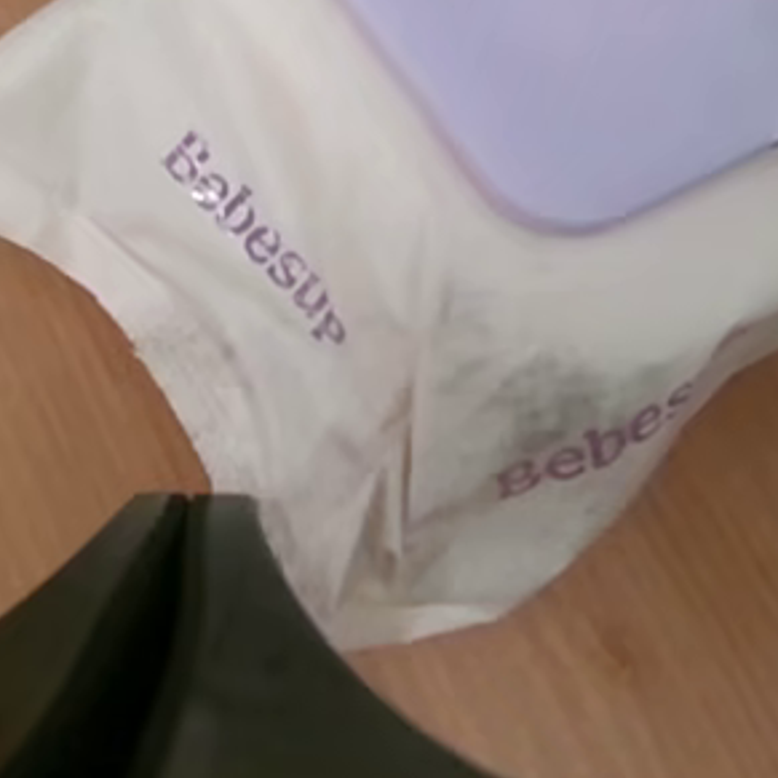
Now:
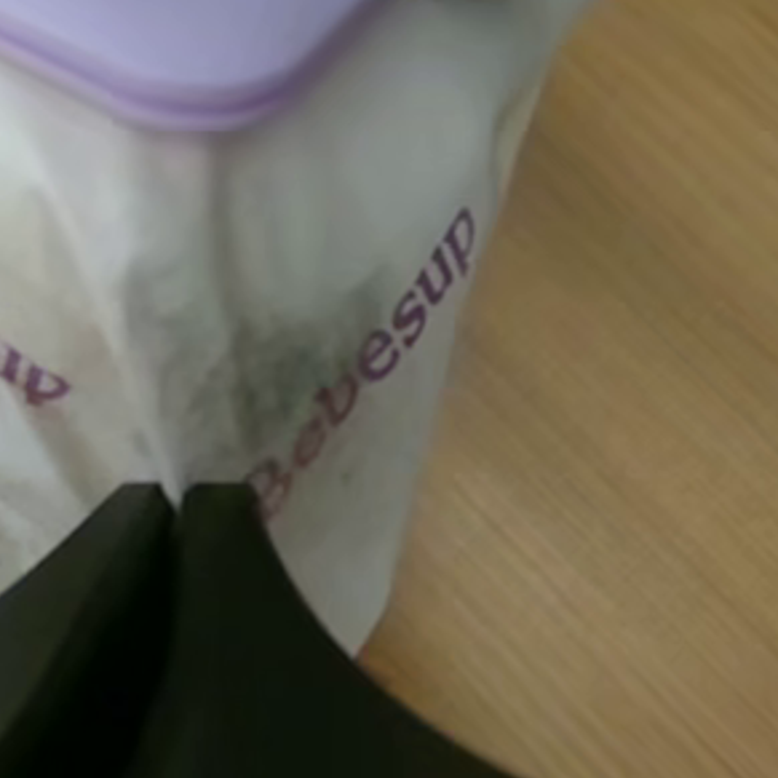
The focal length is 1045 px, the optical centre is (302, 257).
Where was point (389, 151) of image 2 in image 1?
[740, 259]
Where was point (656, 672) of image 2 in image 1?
out of view
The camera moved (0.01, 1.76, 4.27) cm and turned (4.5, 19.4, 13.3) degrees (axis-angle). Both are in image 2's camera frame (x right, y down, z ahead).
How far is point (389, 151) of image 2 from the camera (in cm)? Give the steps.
Match in image 1: (740, 259)
Lens distortion: small
Without the rotation = (740, 259) rotated by (-4.5, -19.4, -13.3) degrees = (365, 284)
Parallax in y = 284 − 151 = 133 px
Pixels from centre = 284 − 257 = 27 px
Depth = (focal length × move down − pixels from centre × move ahead) / parallax = (1045 × 1.76 − 27 × 4.27) / 133 = (1839.2 − 115.29) / 133 = 1723.91 / 133 = 13.0 cm
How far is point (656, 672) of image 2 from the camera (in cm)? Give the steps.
Match in image 1: out of view, so can't triangulate
Depth ≈ 17.6 cm
